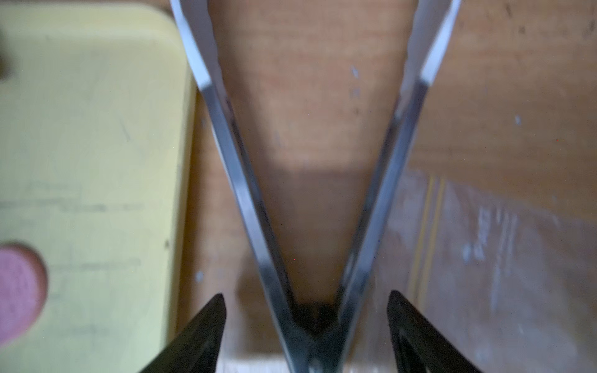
In which lateral direction, left or right, does the pale yellow plastic tray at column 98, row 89 sit relative to the gripper? Answer in a sentence.

To reach the pale yellow plastic tray, the hand has to go left.

How much more forward travel do the fingers need to be level with the pale yellow plastic tray? Give it in cm. Answer in a sentence.

Projected onto the approach axis, the distance from the fingertips to the pale yellow plastic tray comes to 6.3 centimetres.

In the end effector frame, what up/down move lines me up with the pale yellow plastic tray? Give it in cm. Answer in a sentence.

Viewed through the wrist-mounted camera, the pale yellow plastic tray is displaced vertically from the gripper's boresight by 8.0 centimetres up.

